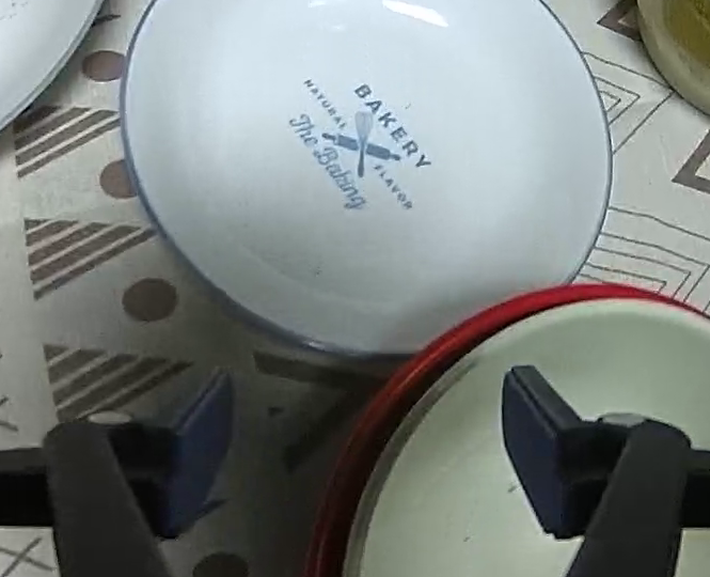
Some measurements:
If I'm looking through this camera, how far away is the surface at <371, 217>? approx. 28.9 centimeters
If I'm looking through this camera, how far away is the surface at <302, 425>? approx. 26.8 centimeters
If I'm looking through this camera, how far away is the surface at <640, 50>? approx. 34.8 centimeters
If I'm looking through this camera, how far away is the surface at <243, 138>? approx. 28.4 centimeters
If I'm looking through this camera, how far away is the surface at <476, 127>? approx. 30.7 centimeters
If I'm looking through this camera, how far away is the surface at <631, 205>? approx. 31.9 centimeters
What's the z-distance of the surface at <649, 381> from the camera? approx. 21.6 centimeters
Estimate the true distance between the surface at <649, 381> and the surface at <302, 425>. approx. 11.5 centimeters
